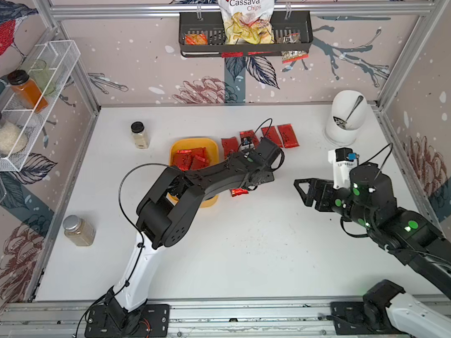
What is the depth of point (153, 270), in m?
0.621
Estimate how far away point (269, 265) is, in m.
0.833
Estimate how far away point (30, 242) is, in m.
0.866
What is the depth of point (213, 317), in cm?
76.2
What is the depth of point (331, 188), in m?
0.655
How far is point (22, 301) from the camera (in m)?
0.822
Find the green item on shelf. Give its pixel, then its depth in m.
(42, 75), 0.768 m
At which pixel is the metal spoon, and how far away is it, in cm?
(342, 123), 110.2 cm
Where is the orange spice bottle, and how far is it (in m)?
(28, 94), 0.746 m
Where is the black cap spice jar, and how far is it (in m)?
(141, 137), 1.044 m
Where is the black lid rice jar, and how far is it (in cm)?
(9, 140), 66.2 cm
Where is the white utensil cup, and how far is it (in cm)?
(347, 115), 105.4 cm
